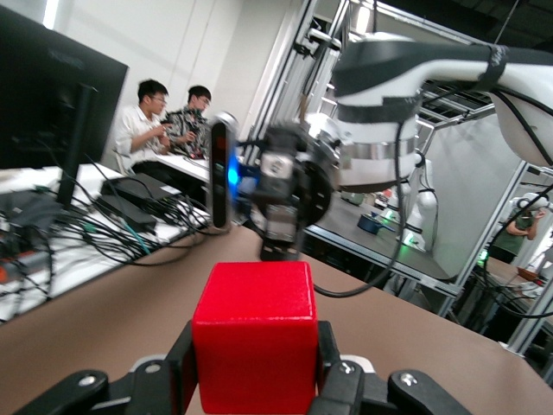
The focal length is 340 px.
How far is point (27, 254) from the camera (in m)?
0.612
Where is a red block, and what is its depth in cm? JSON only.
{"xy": [254, 320], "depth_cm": 12.0}
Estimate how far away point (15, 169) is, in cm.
75.0
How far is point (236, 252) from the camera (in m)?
1.077
